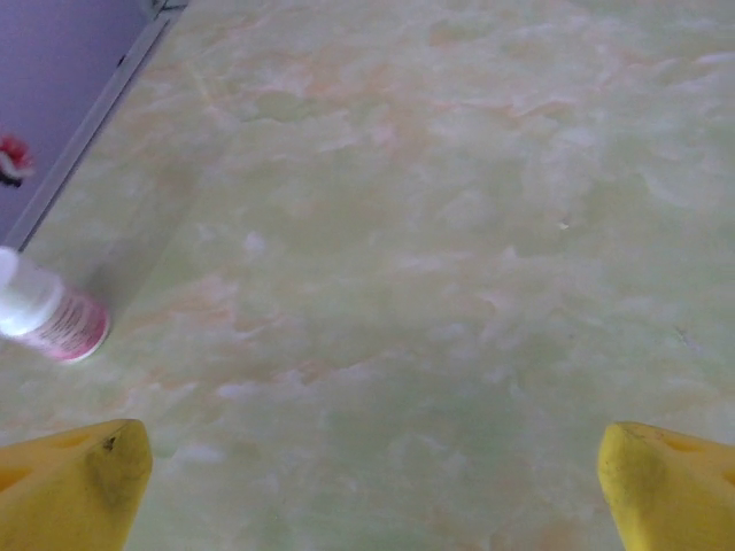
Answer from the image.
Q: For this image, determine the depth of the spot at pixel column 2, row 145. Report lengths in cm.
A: 30.4 cm.
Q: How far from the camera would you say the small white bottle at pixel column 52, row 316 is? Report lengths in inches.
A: 7.0 in.
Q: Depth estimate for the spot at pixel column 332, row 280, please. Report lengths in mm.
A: 196 mm.
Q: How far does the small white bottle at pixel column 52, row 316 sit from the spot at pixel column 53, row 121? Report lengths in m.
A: 0.229 m.
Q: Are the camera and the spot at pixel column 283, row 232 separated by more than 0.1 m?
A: Yes.
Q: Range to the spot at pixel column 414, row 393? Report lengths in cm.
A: 16.4 cm.
